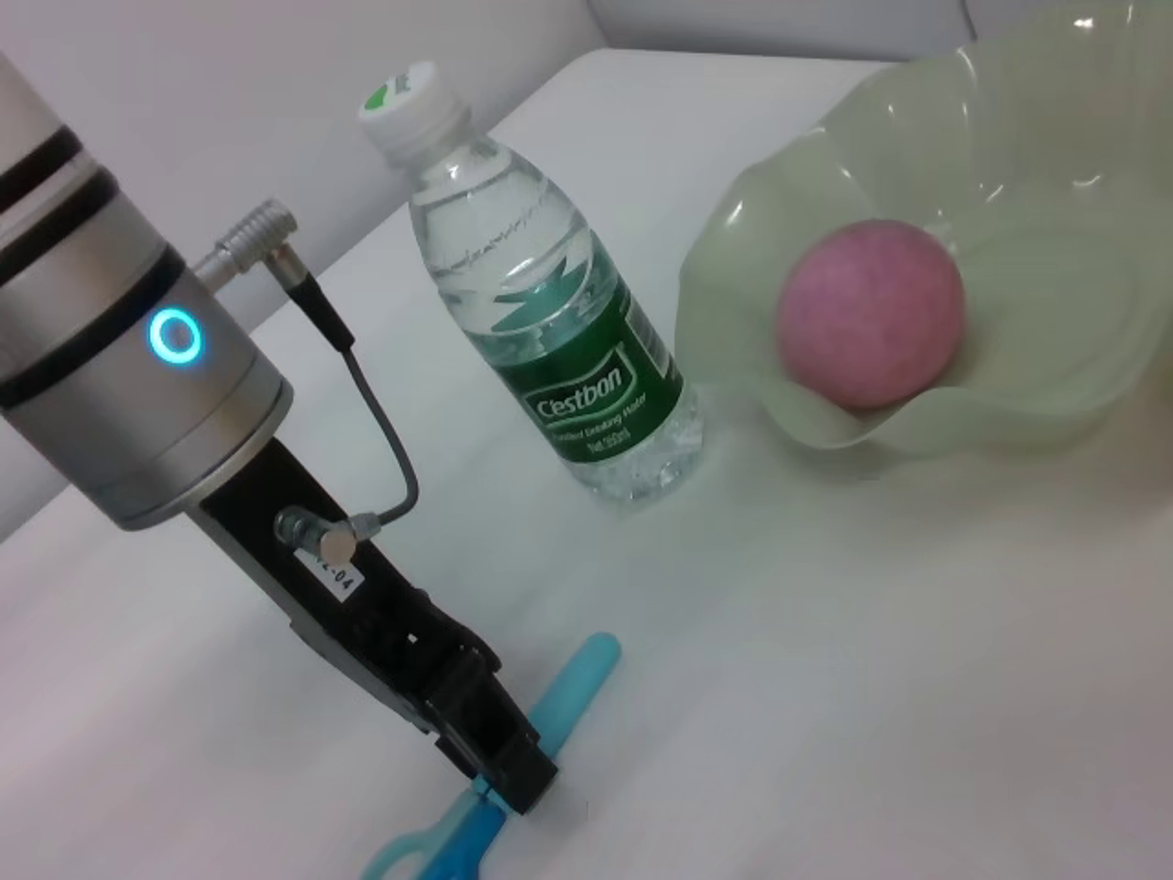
A straight line from the scissors at (572, 693) to the bottle at (552, 351) would be 11.8 centimeters long.
Based on the photo, the length of the bottle at (552, 351) is estimated at 17.9 centimeters.
From the image, the width of the bottle at (552, 351) is estimated at 5.7 centimeters.
